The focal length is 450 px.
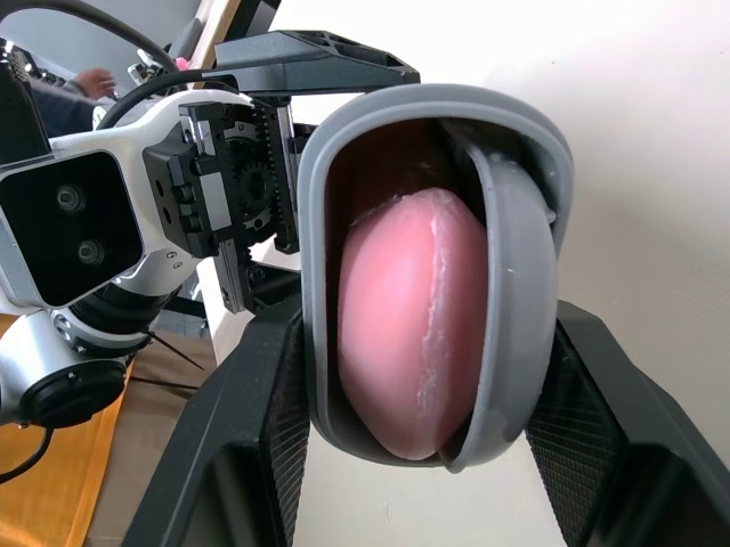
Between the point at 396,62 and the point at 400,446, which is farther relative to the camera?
the point at 396,62

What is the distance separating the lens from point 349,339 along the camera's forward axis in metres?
0.067

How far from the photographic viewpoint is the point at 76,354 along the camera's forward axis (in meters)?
0.287

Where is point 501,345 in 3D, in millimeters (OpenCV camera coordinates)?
(18, 9, 59)

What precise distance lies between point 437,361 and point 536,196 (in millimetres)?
27

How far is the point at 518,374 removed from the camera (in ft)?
0.201

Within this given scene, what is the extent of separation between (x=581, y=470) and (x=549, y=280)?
0.028m

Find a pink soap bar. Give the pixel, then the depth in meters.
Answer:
(410,319), 0.060 meters

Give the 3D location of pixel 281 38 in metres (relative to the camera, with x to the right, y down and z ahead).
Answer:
(-0.021, -0.056, 0.105)

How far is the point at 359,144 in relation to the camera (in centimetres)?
7.6

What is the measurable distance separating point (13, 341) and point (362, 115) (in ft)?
1.061

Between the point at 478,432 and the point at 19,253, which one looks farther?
the point at 19,253

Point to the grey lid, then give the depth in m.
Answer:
(519, 308), 0.059 m

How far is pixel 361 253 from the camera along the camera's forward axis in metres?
0.069

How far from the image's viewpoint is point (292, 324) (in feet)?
0.235

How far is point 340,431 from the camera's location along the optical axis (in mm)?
75

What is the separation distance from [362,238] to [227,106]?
0.107m

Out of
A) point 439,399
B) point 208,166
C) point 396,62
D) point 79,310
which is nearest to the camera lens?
point 439,399

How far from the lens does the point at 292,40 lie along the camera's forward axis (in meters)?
0.104
